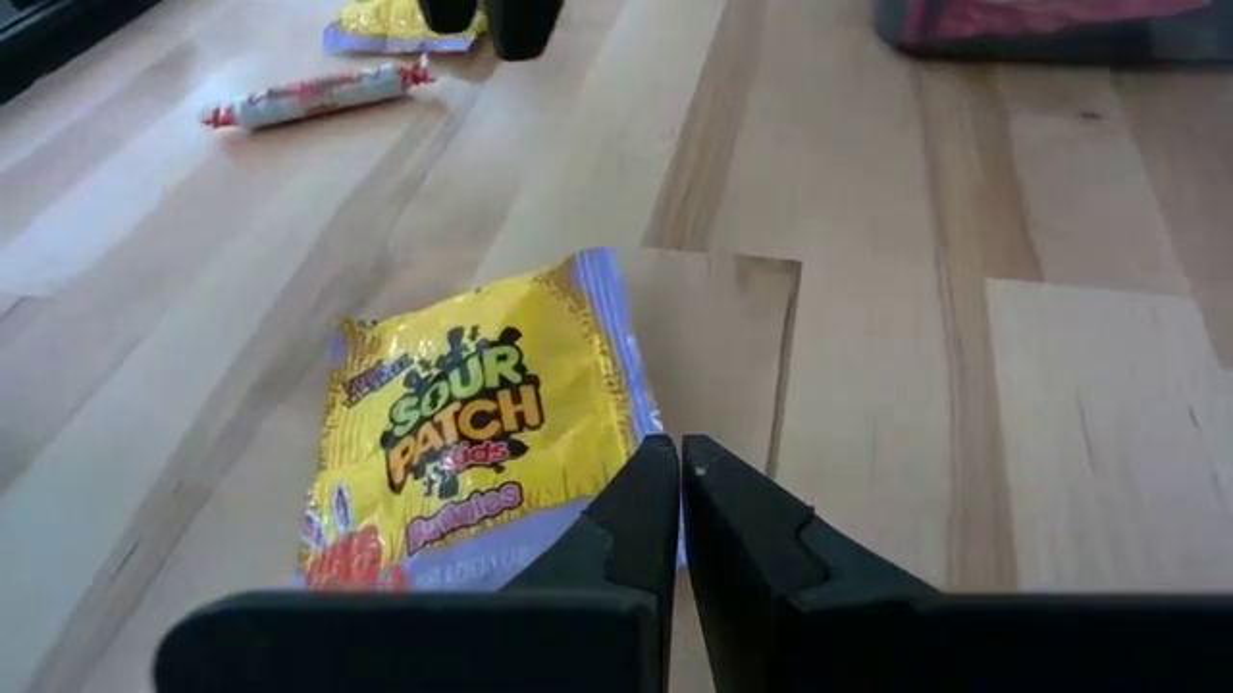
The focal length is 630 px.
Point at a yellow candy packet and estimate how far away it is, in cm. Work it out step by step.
Position in the image: (490, 405)
Edge pixels: (313, 486), (648, 388)
Span in pixels = sqrt((648 - 313)^2 + (486 - 388)^2) = 349 px
Real span: about 7.7 cm
Distance from the camera = focal length * real span / span in pixels = 630 * 7.7 / 349 = 13.9 cm
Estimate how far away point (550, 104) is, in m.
0.227
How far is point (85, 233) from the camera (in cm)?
21.2
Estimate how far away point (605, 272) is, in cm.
15.4
